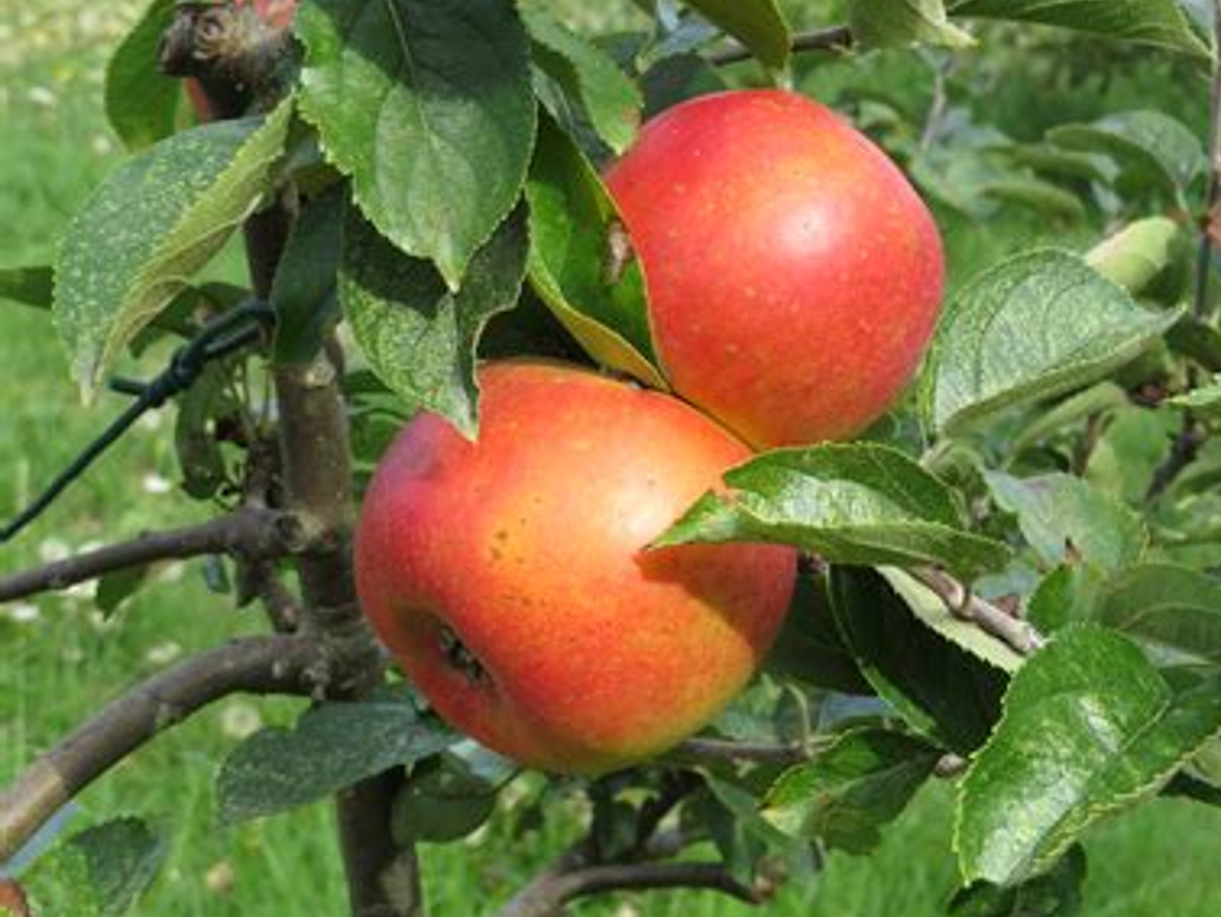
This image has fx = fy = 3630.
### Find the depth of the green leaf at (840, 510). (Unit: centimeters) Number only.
62.9

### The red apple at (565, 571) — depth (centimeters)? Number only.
65.0

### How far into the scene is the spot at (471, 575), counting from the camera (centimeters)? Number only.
65.2

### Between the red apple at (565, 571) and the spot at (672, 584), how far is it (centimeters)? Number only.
2.1

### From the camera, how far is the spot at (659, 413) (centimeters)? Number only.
66.9

